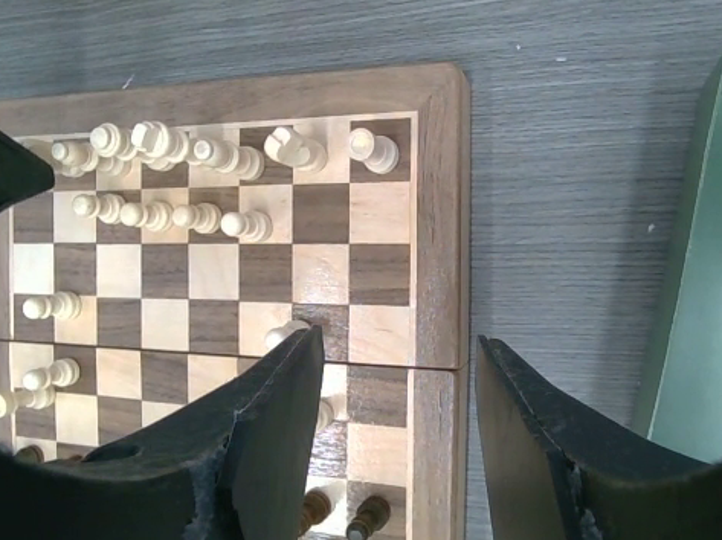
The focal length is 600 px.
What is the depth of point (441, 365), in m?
0.279
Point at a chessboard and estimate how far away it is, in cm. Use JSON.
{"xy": [362, 258], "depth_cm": 28.8}
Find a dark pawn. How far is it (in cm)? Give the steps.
Location: (371, 516)
Endpoints: (347, 539), (385, 501)
Size in pixels = √((385 - 347)² + (539 - 501)²) = 54 px
Real size ≈ 2.6 cm
Depth = focal length × real size / size in pixels = 600 × 2.6 / 54 = 28.9 cm
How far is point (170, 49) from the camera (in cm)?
34.3
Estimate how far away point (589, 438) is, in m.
0.083
